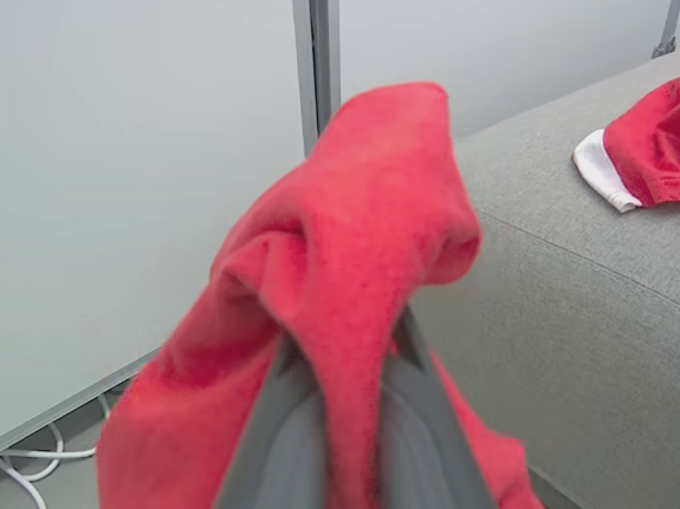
Depth to the point at x=533, y=84, please. Round it. Write numbers in words.
Answer: One hundred ten centimetres.
Which is further off, the point at x=5, y=241 or the cloth located at x=342, y=224?
Answer: The point at x=5, y=241.
Report the depth value at the point at x=88, y=418. Round it. Write numbers in words.
Answer: Seventy-seven centimetres.
camera to the point at x=111, y=136 distance pls
Round it. Write numbers in words.
Answer: Sixty-one centimetres.
The point at x=192, y=124 is it farther from camera than the point at x=538, y=60? Yes or no?
Answer: No.
Please compute the straight-line distance between the cloth located at x=342, y=224 and the point at x=533, y=84. Round it. Write numbers in words.
Answer: One hundred thirteen centimetres.
Give me the range from the camera to the point at x=490, y=122. Round it. Write numbers in words.
Answer: One hundred six centimetres.
If you measured straight from the point at x=111, y=136 to the point at x=192, y=124 with a ruler, what would you get? Round it. Write numbers in words.
Answer: Nine centimetres.
